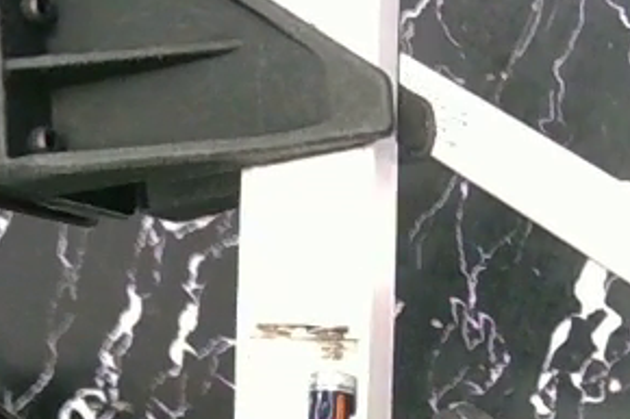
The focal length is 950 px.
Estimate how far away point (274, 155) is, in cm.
19.1
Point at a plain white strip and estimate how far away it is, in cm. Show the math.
Position in the image: (598, 211)
Endpoints: (528, 217), (570, 152)
Size in the image = √((570 - 528)² + (217 - 152)²) = 77 px
Actual size ≈ 2.9 cm
Depth = focal length · actual size / size in the image = 950 · 2.9 / 77 = 35.8 cm
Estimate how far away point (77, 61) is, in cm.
19.4
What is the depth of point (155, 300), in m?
0.452
